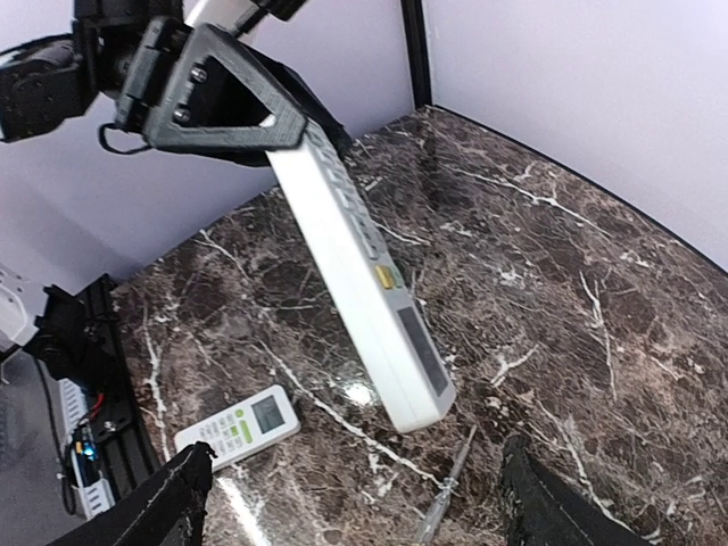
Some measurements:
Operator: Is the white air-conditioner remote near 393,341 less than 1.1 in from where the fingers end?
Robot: no
